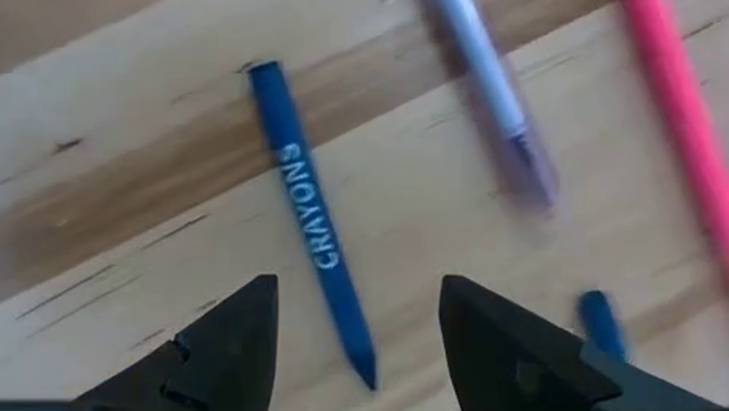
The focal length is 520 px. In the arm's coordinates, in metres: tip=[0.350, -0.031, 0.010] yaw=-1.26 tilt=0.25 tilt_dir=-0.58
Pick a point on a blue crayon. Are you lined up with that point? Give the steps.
Blue crayon: at (314, 252)
Where the gripper would land: (345, 271)
Offset right in the image ~ -0.008 m
Offset up in the image ~ 0.005 m
Image right, in the arm's axes = (cos(yaw), sin(yaw)) = (cos(-1.26), sin(-1.26)) = (0.306, -0.952)
Image up, in the arm's axes = (-sin(yaw), cos(yaw)) = (0.952, 0.306)
Move = offset right * image right + offset up * image up = -0.008 * (0.306, -0.952) + 0.005 * (0.952, 0.306) = (0.002, 0.009) m
New position = tip + move = (0.350, -0.031) + (0.002, 0.009) = (0.352, -0.022) m
Length of the move = sqrt(0.002**2 + 0.009**2) = 0.009 m
Lined up (within 0.02 m)? 0.009 < 0.02, so yes
